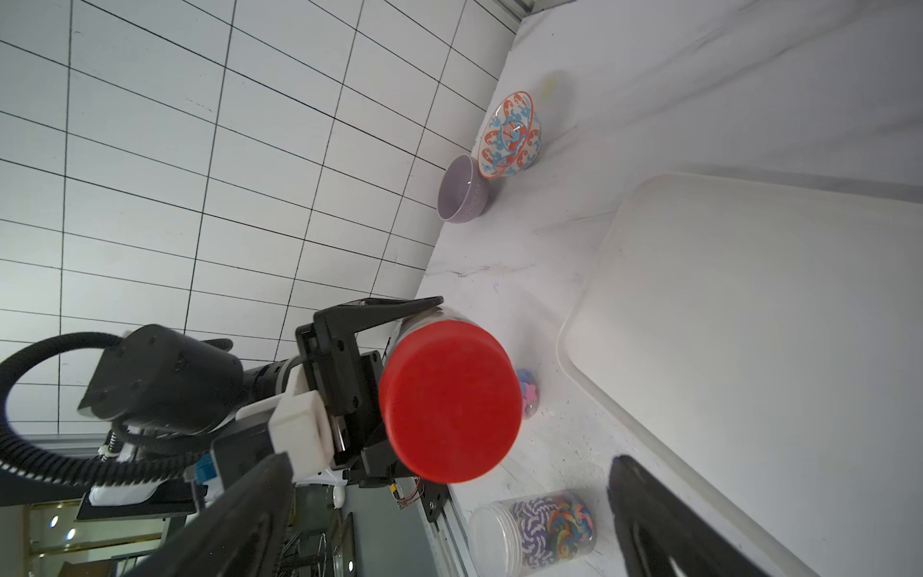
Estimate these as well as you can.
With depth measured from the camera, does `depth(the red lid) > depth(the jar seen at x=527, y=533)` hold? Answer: No.
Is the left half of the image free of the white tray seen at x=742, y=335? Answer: Yes.
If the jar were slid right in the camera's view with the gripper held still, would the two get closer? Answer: No.
